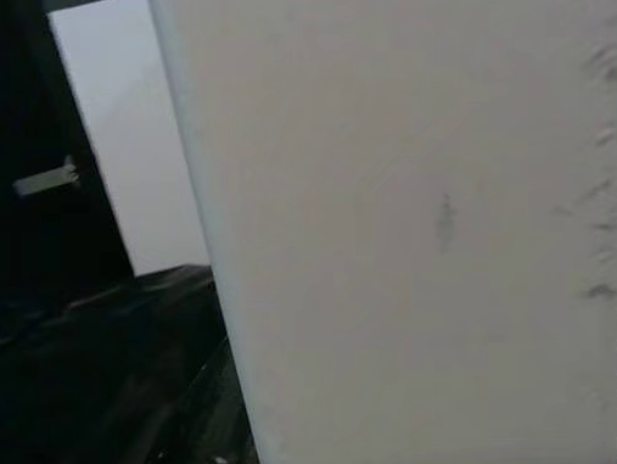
camera to pixel x=516, y=425 distance pls
=> 5.4 centimeters
Please tell me the depth of pixel x=426, y=452 as seen from the camera.
=> 5.5 centimeters
Say the depth of pixel x=458, y=32.
=> 4.9 centimeters
Pixel x=458, y=32 to pixel x=336, y=224, how far?
=> 2.3 centimeters
